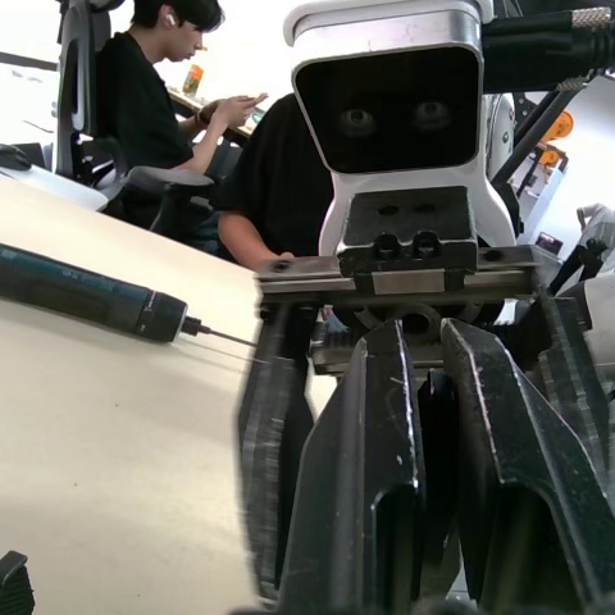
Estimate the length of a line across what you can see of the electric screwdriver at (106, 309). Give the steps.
Real span ≈ 3.9 cm
Endpoints: (102, 326), (116, 279)
Span in pixels = √((116 - 102)² + (326 - 279)²) = 49 px
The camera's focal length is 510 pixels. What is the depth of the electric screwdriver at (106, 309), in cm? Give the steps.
Depth = focal length · real span / span in pixels = 510 · 3.9 / 49 = 40.6 cm
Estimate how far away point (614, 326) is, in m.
0.295
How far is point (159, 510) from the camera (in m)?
0.276
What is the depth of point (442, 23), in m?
0.103
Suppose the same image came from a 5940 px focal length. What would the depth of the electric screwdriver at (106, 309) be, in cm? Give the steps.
Depth = focal length · real span / span in pixels = 5940 · 3.9 / 49 = 472.8 cm
